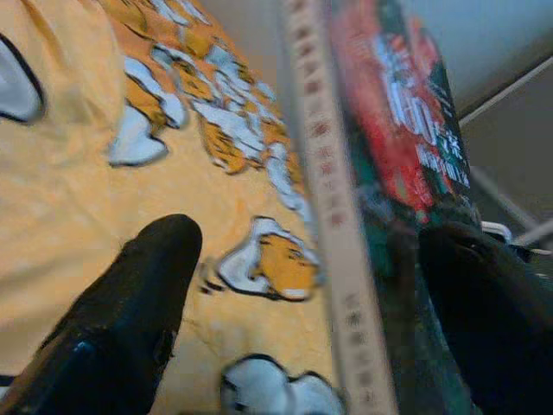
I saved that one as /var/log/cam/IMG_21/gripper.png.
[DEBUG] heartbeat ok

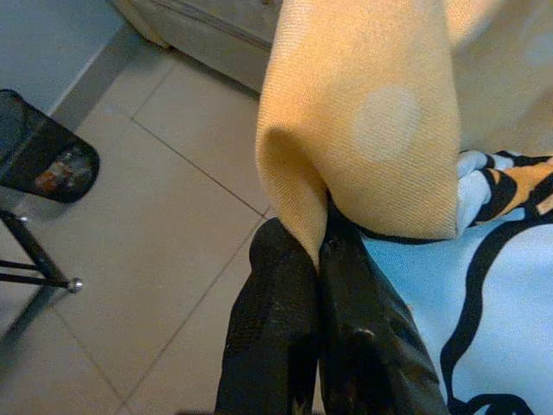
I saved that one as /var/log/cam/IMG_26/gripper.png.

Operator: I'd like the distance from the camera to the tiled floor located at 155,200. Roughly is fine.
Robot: roughly 902 millimeters
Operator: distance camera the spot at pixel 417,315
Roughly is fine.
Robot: roughly 93 millimeters
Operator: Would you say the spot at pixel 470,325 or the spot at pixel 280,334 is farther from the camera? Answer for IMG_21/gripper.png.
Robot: the spot at pixel 280,334
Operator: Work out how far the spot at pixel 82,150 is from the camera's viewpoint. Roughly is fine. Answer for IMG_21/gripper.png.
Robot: roughly 316 millimeters
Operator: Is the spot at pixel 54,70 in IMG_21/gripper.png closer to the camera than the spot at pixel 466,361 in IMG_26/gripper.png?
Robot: no
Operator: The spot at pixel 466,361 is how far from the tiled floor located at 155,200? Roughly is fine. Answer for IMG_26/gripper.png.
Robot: roughly 891 millimeters
